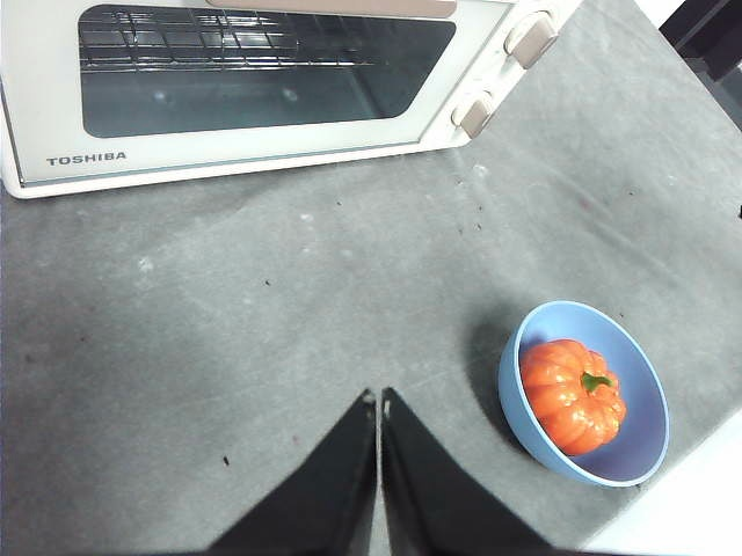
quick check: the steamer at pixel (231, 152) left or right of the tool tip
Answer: left
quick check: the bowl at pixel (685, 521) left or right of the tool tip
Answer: right
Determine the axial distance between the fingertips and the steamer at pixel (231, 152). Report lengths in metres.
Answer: approximately 0.263 metres
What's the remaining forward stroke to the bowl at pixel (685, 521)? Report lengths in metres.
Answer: approximately 0.228 metres
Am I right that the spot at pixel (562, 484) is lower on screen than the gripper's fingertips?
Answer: yes
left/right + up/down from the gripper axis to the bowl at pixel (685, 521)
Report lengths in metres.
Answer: right 0.247 metres, down 0.265 metres
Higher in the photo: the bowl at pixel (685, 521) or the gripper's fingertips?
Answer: the gripper's fingertips
